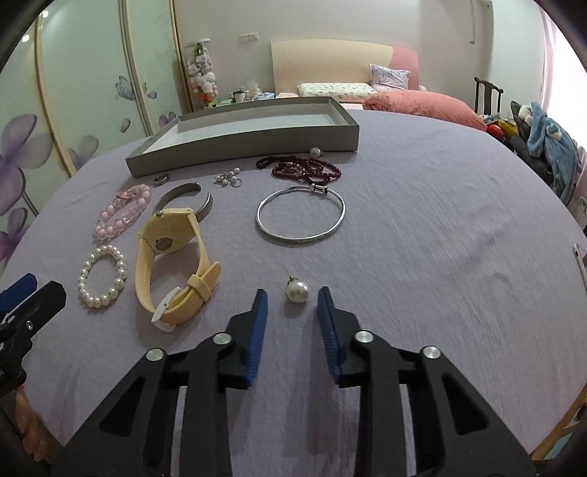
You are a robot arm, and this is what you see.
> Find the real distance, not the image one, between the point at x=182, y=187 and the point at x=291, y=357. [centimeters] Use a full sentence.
The direct distance between the point at x=182, y=187 and the point at x=291, y=357 works out to 19.9 cm.
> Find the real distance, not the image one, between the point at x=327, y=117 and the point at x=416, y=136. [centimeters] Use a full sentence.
The direct distance between the point at x=327, y=117 and the point at x=416, y=136 works out to 16.3 cm.
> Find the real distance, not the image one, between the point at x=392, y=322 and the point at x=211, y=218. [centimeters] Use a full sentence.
The direct distance between the point at x=392, y=322 and the point at x=211, y=218 works out to 16.0 cm.
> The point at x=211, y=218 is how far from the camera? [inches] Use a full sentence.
The point at x=211, y=218 lies at roughly 7.3 in from the camera.
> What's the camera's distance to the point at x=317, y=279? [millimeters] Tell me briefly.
The point at x=317, y=279 sits 137 mm from the camera.
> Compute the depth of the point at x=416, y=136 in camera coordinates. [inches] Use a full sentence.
Along the camera's viewing axis, the point at x=416, y=136 is 12.1 in out.
